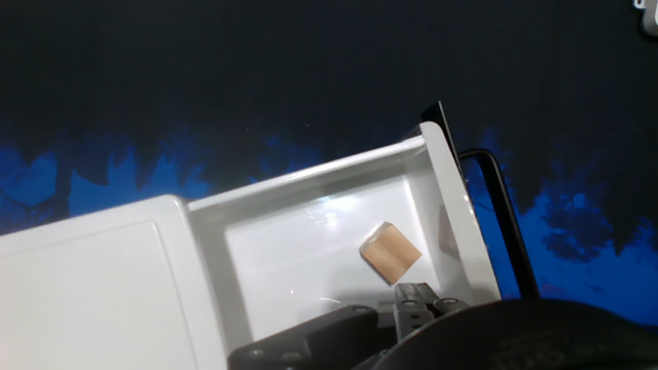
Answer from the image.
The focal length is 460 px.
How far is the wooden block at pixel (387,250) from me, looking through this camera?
~31.3 centimetres

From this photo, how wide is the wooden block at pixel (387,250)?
~3.3 centimetres

